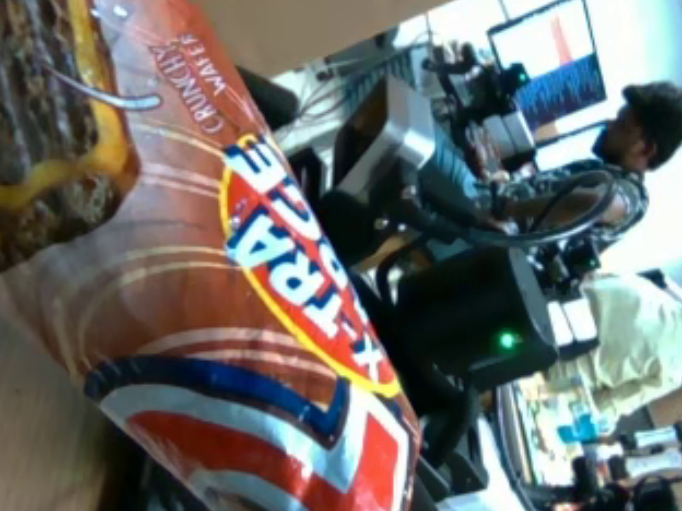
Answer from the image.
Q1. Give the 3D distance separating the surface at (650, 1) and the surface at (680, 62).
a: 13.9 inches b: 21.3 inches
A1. a

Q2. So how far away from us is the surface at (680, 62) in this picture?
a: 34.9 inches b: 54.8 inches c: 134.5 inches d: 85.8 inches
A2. c

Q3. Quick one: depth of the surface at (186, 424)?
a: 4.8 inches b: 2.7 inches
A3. b

